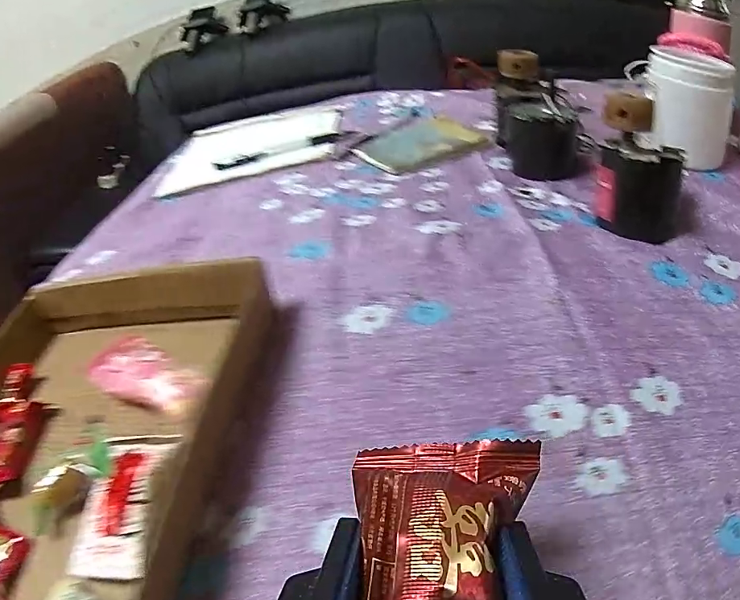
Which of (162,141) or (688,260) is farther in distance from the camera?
(162,141)

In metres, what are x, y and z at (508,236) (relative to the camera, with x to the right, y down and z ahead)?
(0.086, -0.042, 0.304)

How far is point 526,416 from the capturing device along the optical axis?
19.8cm

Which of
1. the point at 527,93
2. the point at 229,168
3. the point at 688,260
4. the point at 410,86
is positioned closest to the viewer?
the point at 688,260

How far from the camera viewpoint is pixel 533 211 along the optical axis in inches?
12.88

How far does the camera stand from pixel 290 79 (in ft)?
4.411

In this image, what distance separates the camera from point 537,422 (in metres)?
0.194

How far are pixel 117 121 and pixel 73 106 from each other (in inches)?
7.82

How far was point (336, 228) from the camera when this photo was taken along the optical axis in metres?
0.354

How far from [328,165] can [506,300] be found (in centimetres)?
27.0

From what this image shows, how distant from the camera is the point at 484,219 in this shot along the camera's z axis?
0.328m

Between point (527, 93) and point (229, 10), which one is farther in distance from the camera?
point (229, 10)

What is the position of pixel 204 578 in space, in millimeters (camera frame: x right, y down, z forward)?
(-68, 103, 161)

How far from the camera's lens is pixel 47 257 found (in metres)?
1.128

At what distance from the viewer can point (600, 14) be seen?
1.179 metres

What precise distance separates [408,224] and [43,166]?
4.531ft

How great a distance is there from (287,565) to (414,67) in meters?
1.363

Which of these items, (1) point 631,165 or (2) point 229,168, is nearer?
(1) point 631,165

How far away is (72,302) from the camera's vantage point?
303 millimetres

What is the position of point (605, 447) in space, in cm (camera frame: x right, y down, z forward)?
(9.6, 5.8, 17.8)

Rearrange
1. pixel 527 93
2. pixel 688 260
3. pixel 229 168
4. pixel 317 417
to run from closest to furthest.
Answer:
pixel 317 417
pixel 688 260
pixel 527 93
pixel 229 168

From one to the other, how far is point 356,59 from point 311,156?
39.03 inches

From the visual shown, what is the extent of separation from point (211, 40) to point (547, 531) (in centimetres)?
168.9
